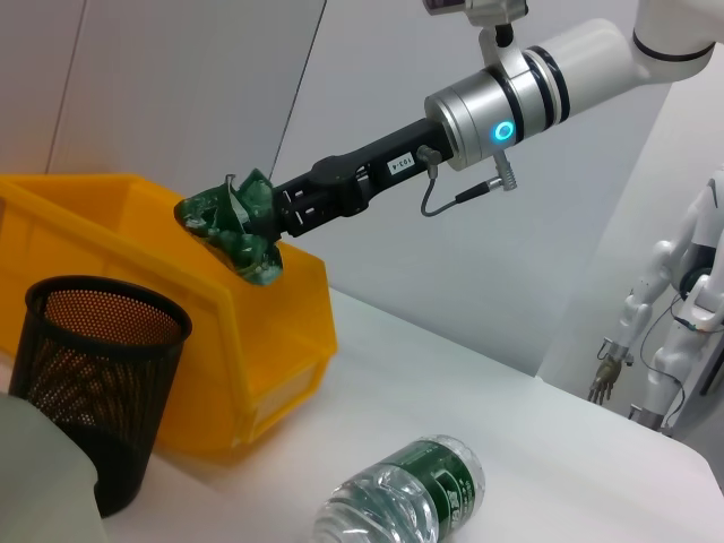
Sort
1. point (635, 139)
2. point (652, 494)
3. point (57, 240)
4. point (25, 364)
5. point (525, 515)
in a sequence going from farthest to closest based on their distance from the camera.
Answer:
point (635, 139)
point (652, 494)
point (525, 515)
point (57, 240)
point (25, 364)

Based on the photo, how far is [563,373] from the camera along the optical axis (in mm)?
2405

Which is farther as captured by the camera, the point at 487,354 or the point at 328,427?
the point at 487,354

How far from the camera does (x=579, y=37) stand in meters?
0.465

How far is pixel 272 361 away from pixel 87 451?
19.4cm

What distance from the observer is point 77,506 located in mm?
295

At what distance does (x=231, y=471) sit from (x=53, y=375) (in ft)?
0.496

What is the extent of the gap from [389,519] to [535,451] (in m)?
0.312

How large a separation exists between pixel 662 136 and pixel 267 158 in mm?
1765

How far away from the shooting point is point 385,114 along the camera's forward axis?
82.8 centimetres

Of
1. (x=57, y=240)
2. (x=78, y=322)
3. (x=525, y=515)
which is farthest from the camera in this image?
(x=525, y=515)

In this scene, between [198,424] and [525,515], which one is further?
[525,515]

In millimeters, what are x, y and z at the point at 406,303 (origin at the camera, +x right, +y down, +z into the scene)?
(67, 38, 873)

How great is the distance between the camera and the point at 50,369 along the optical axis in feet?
1.107

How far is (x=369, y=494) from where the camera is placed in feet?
1.226

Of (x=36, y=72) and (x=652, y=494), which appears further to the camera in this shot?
(x=652, y=494)

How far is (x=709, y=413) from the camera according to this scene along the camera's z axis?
2.008 meters

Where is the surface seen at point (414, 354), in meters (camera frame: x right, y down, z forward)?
(0.067, 0.090, 0.762)

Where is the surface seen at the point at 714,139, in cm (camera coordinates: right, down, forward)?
(112.1, -41.9, 216.4)

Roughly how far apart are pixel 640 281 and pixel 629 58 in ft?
6.137

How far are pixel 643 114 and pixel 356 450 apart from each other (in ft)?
1.650

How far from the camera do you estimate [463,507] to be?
417 millimetres

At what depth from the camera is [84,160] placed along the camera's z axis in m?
0.522
